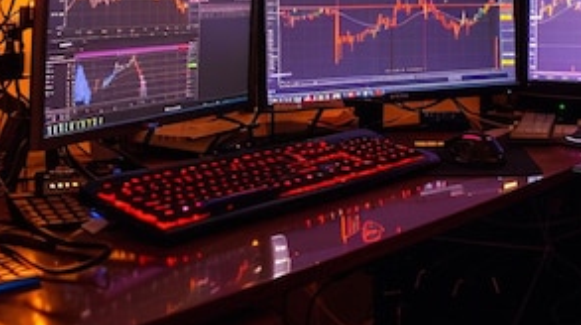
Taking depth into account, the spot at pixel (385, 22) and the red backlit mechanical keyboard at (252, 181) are 0.59 meters apart.
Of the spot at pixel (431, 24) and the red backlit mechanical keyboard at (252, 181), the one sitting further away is the spot at pixel (431, 24).
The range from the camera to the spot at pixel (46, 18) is 1.88 meters.
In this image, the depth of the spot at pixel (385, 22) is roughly 2.34 meters.
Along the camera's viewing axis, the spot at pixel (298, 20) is 2.25 meters out.
